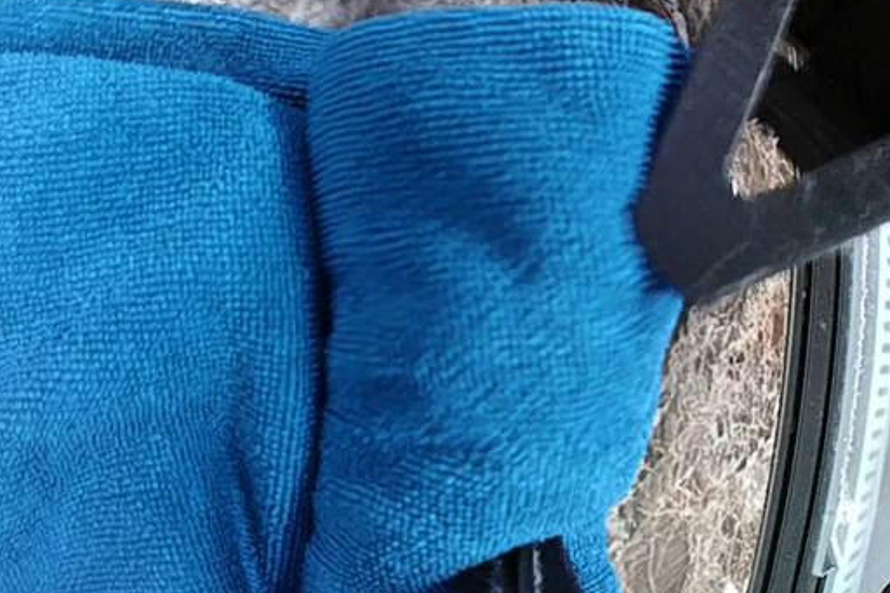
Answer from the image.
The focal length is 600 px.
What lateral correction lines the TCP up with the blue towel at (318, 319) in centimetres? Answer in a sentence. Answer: For the fingers to line up with the blue towel at (318, 319), the hand should shift 3.3 centimetres left.
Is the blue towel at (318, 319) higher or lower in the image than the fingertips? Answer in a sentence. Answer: In the image, the blue towel at (318, 319) appears higher than the fingertips.
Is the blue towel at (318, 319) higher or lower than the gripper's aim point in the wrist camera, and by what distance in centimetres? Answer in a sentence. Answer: In the gripper frame, the vertical correction needed to align with the blue towel at (318, 319) is 3.5 centimetres up.
